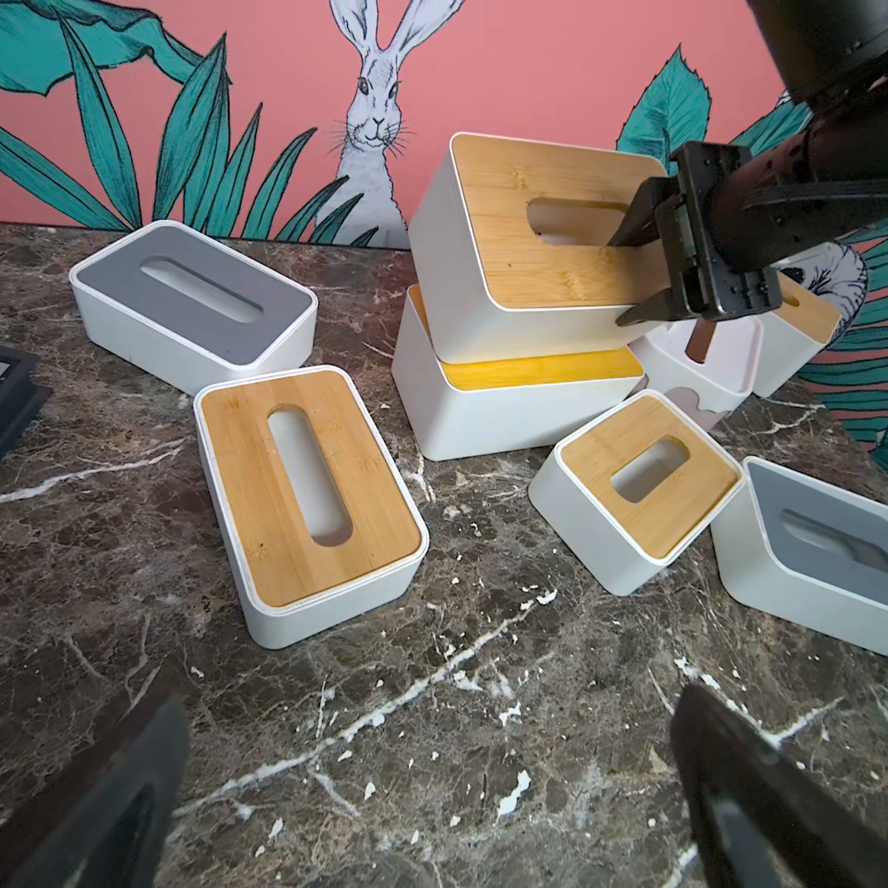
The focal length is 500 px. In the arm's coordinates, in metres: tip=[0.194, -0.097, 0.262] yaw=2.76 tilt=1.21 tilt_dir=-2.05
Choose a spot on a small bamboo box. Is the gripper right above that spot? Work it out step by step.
Small bamboo box: at (320, 522)
Where the gripper would land: (310, 841)
Gap right in the picture ≈ -0.021 m (measured in the arm's xy plane; from this camera angle, the point appears right of the landing spot)
Gap up in the picture ≈ 0.160 m
Picture right, in the arm's axes = (cos(yaw), sin(yaw)) = (cos(2.76), sin(2.76)) = (-0.928, 0.372)
Picture up, in the arm's axes = (-sin(yaw), cos(yaw)) = (-0.372, -0.928)
Move = gap right × picture right + gap up × picture up = -0.021 × (-0.928, 0.372) + 0.160 × (-0.372, -0.928) = (-0.040, -0.156) m
New position = tip + move = (0.194, -0.097) + (-0.040, -0.156) = (0.154, -0.253) m
Length of the move = √((-0.040)² + (-0.156)²) = 0.161 m
Lined up (within 0.02 m)? 0.161 ≥ 0.02, so no
